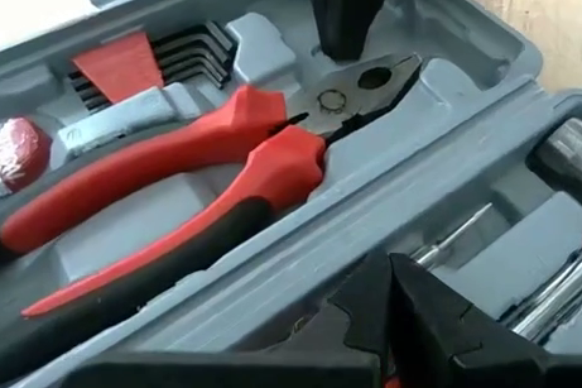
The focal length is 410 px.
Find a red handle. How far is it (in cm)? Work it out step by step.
Location: (226, 133)
Edge pixels: (6, 244), (285, 102)
Apparent span = sqrt((285 - 6)^2 + (244 - 102)^2) = 313 px
Actual span ≈ 8.9 cm
Depth = focal length * actual span / apparent span = 410 * 8.9 / 313 = 11.7 cm
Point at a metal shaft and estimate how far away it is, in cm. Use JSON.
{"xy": [540, 312], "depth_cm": 10.3}
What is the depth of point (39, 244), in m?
0.116
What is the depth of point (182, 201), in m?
0.121
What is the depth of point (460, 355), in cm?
5.8
